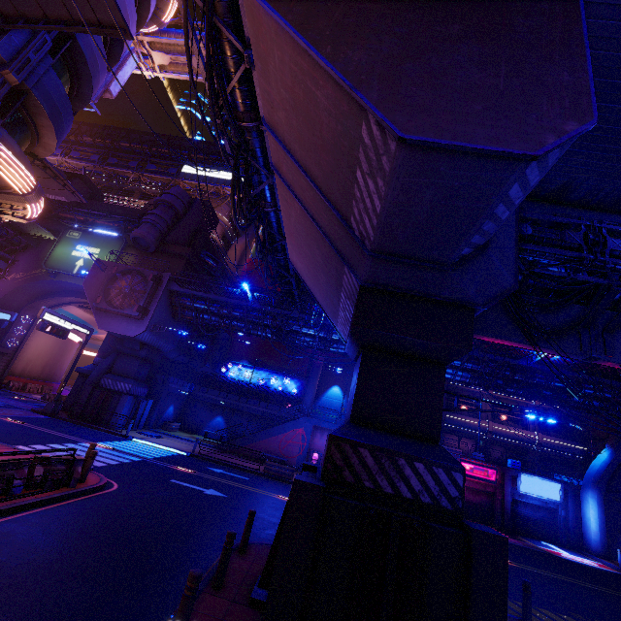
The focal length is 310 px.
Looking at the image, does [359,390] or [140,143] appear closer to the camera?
[359,390]

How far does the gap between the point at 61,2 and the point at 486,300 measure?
13849 mm

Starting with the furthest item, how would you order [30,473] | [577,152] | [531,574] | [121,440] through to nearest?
1. [121,440]
2. [531,574]
3. [30,473]
4. [577,152]

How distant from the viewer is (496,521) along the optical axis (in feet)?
86.5

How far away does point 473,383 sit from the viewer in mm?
26000

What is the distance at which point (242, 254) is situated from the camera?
60312 millimetres

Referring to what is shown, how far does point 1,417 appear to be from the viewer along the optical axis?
19.5 meters

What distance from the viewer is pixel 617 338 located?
37.1ft

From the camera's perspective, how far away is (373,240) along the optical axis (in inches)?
249

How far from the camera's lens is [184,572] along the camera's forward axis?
7.47 metres

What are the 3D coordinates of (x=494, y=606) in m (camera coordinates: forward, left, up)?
(5.25, -3.11, -5.02)

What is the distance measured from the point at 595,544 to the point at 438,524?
97.6ft

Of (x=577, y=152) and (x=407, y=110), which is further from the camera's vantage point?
(x=577, y=152)

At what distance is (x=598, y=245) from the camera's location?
28.4 feet

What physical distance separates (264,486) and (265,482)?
1318mm

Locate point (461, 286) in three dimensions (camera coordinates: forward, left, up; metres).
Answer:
(7.09, -3.45, 0.54)

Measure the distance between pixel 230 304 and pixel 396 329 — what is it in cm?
2136

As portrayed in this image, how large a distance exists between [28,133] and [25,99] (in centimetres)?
155

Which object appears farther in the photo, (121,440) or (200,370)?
(200,370)

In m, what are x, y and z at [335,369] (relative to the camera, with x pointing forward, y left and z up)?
(50.53, -4.03, -9.55)

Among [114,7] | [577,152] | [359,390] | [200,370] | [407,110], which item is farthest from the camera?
[200,370]

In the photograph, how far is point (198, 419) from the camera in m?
35.9

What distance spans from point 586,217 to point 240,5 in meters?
12.7
